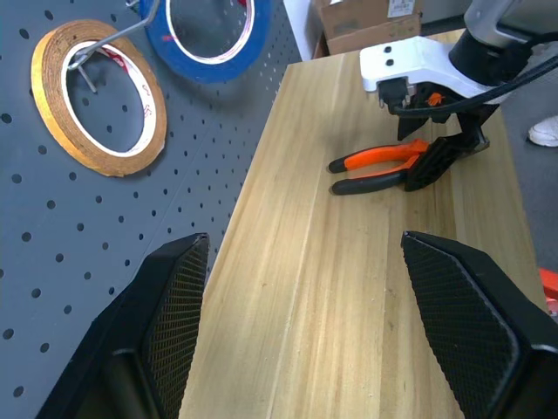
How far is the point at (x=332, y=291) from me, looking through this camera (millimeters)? The depth is 317 millimeters.
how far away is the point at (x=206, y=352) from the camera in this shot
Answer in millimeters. Close to 322 millimeters.
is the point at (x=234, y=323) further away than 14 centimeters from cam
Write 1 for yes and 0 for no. 1
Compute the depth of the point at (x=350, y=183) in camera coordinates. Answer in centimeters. I'd estimate 37.2 centimeters.
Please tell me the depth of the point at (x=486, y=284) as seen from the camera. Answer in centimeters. 6.8 centimeters, roughly.
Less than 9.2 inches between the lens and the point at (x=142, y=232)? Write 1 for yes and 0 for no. 0
